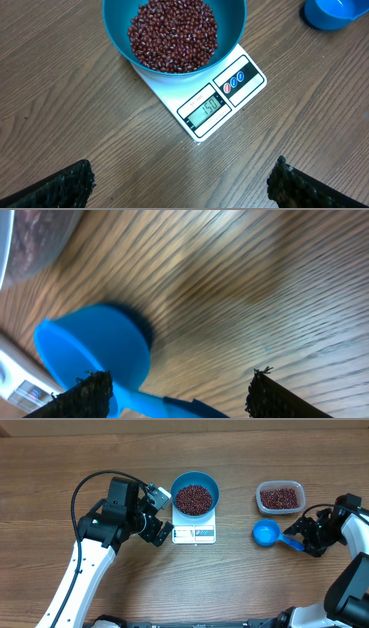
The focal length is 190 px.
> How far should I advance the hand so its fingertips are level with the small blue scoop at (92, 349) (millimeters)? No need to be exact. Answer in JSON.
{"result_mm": 28}
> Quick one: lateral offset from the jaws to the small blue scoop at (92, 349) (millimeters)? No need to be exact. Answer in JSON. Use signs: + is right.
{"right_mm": -59}
